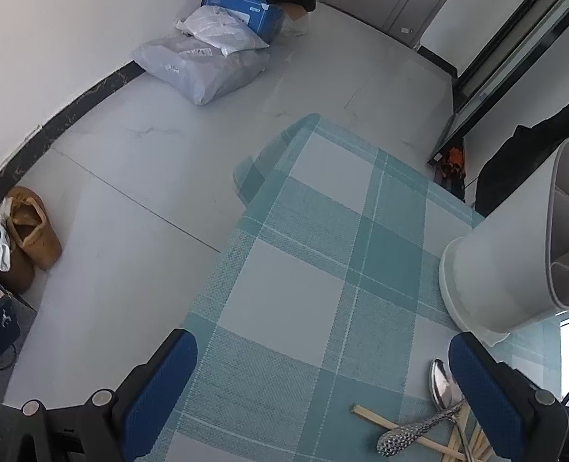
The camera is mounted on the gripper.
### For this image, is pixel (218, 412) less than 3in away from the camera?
nope

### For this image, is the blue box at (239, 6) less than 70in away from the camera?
yep

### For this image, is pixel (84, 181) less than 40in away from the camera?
yep

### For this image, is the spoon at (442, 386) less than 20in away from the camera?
yep

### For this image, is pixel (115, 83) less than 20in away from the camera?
nope

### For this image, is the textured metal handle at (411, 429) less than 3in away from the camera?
nope

